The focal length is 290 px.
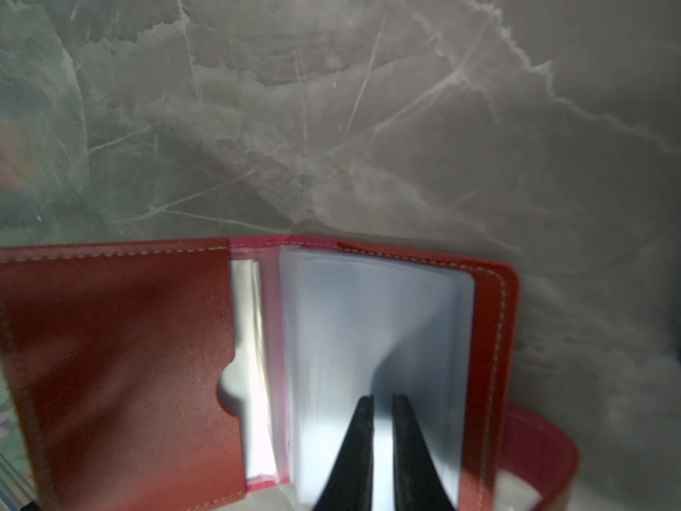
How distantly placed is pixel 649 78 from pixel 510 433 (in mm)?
92

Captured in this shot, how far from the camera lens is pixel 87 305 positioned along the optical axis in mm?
102

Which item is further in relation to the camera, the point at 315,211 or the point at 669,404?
the point at 315,211

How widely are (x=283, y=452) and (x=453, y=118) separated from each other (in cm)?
13.9

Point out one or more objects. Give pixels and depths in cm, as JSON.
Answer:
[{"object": "card holder", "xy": [122, 354], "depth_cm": 10.6}]

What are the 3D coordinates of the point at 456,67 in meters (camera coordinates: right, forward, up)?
(0.032, 0.073, 0.048)

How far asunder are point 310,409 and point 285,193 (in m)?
0.080

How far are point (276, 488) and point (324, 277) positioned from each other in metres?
0.111

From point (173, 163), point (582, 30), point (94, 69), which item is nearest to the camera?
point (582, 30)

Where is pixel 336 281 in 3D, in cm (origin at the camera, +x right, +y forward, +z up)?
(0.0, 10.5, -0.9)

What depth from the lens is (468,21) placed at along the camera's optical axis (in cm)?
6.9

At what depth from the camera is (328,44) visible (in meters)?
0.092

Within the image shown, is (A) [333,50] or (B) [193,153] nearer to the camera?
(A) [333,50]

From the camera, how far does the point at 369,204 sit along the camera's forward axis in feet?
0.312

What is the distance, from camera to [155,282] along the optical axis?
0.106m

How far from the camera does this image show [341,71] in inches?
3.60

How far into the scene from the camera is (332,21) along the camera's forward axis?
9.0cm

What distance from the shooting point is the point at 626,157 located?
0.187ft
